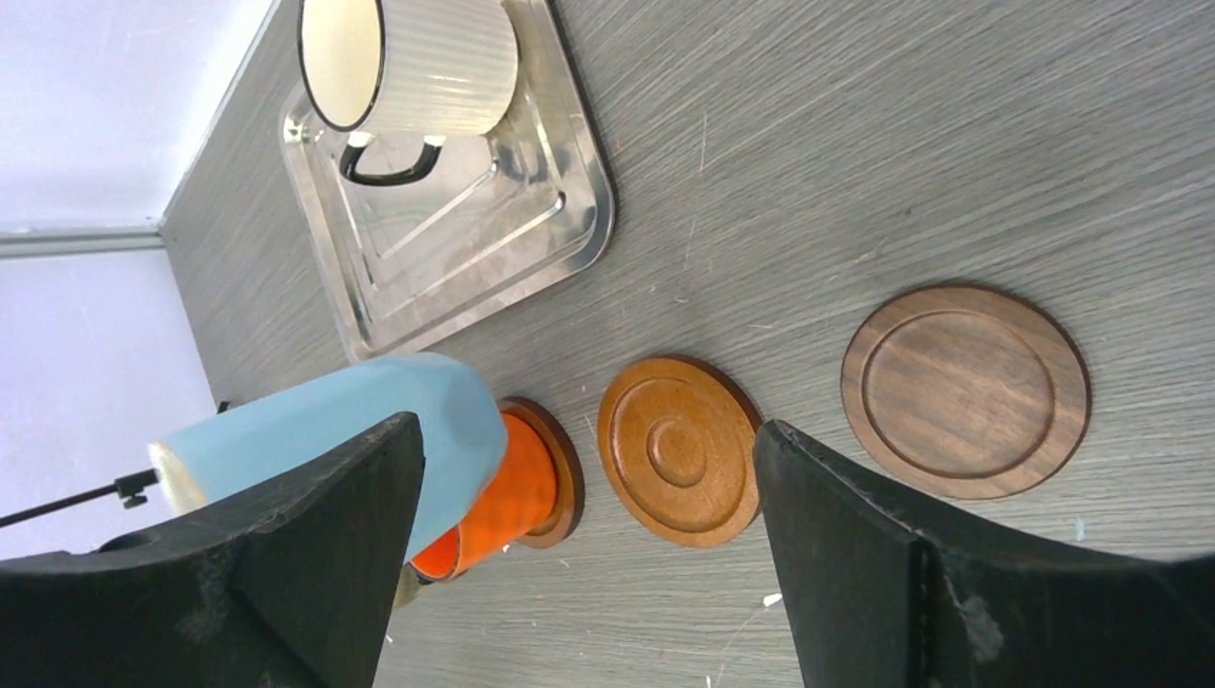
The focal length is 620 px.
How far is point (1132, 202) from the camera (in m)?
0.207
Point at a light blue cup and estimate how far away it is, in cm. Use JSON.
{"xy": [229, 452], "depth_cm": 19.6}
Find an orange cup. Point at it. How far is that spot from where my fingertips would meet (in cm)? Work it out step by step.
Where the fingertips would meet: at (587, 427), depth ≈ 14.9 cm
Orange cup: at (512, 509), depth ≈ 38.3 cm
Forward = object depth - fingertip depth = 38.3 - 14.9 = 23.4 cm
Right of the fingertips ≈ -5.1 cm
Down from the fingertips ≈ 7.9 cm
Distance = sqrt(forward^2 + right^2 + down^2) = sqrt(23.4^2 + (-5.1)^2 + 7.9^2) = 25.2 cm
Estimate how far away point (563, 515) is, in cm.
41.5
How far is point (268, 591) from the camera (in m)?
0.080
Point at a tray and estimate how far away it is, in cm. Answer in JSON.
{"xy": [436, 250], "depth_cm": 46.6}
